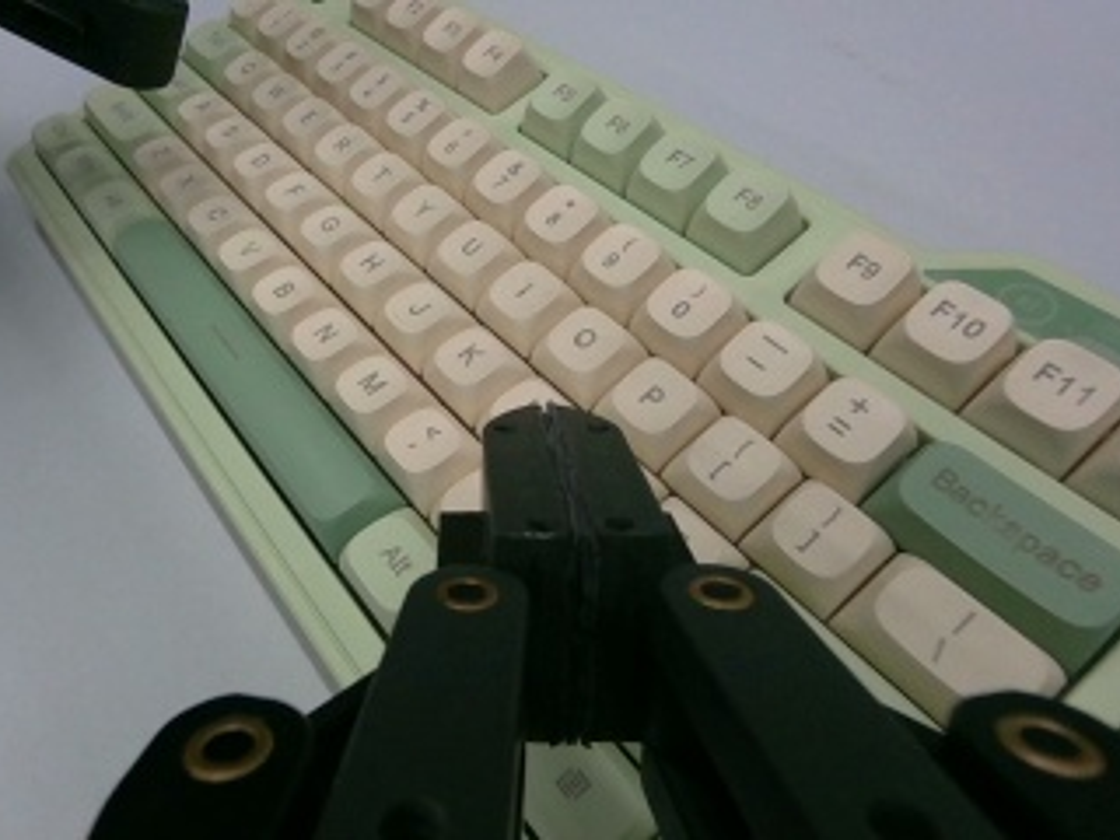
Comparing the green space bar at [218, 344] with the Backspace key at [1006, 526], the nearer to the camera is the Backspace key.
